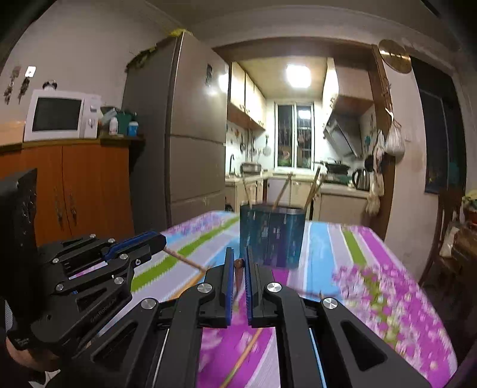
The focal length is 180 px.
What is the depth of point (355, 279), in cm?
31.4
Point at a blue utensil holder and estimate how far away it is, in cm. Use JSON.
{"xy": [274, 233], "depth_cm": 38.3}
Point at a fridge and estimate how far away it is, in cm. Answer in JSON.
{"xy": [176, 96], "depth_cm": 79.9}
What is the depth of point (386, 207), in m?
1.068
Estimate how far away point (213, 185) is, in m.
1.231
